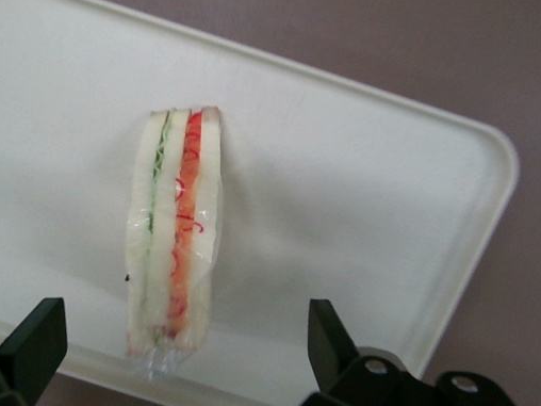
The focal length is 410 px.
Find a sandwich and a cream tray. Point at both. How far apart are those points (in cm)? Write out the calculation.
Sandwich: at (176, 242), depth ≈ 21.4 cm
Cream tray: at (357, 189), depth ≈ 28.0 cm
Difference in the image plane ≈ 11.8 cm
Depth difference = 28.0 - 21.4 = 6.6 cm
Straight-line distance = sqrt(difference in the image plane^2 + depth difference^2) = sqrt(11.8^2 + 6.6^2) = 13.5 cm
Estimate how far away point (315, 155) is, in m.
0.276
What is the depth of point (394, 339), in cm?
30.0
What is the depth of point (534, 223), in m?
0.279
